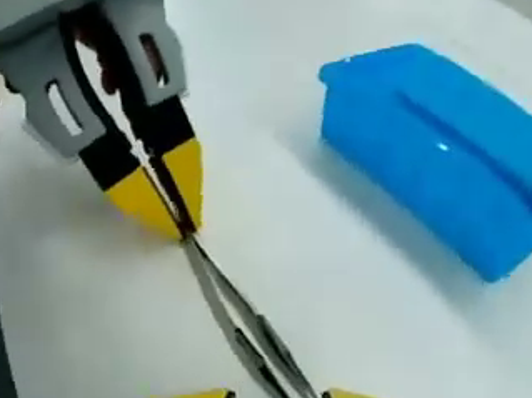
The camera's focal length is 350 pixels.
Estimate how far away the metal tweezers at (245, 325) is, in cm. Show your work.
Actual size: about 1.9 cm
Opposite edges: (226, 339), (260, 315)
Size in the image = sqrt((260 - 226)^2 + (339 - 315)^2) = 42 px
Distance from the camera = focal length * actual size / size in the image = 350 * 1.9 / 42 = 15.8 cm
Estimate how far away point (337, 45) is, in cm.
34.7
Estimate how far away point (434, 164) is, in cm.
17.0
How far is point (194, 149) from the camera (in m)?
0.169
